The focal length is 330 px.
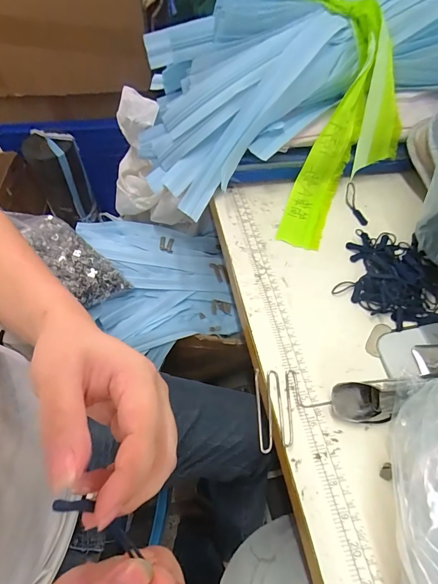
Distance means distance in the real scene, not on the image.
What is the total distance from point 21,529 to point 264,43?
57.1 centimetres

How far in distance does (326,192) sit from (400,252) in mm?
126

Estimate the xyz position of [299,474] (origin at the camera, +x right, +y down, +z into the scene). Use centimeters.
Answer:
(7.2, 16.5, 28.2)

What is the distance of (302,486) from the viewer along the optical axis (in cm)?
27.7

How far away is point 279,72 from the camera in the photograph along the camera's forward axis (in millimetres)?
438

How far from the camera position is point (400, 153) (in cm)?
48.1

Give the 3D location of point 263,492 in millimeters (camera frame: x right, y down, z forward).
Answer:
(87, 395, 611)

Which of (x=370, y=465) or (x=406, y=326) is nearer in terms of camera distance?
(x=370, y=465)

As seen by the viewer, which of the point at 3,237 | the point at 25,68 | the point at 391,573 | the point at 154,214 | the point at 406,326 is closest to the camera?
the point at 391,573

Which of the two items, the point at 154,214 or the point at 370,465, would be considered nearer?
the point at 370,465

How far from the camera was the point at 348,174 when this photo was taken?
1.601 feet

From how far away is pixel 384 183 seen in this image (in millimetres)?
496

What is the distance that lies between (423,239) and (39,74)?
0.940 metres

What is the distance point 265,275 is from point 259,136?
0.597ft

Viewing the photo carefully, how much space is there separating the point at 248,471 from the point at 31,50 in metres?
1.028

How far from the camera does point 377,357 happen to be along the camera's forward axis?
1.143 feet

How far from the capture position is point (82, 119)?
959 mm

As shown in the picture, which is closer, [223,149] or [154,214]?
[223,149]

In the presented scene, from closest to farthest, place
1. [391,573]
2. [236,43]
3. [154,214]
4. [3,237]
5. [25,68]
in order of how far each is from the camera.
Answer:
[391,573] < [3,237] < [236,43] < [154,214] < [25,68]

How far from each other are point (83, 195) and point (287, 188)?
74.7 cm

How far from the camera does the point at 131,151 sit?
646 mm

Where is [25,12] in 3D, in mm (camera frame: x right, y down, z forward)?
(-423, -597, 783)

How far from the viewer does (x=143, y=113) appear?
1.862ft
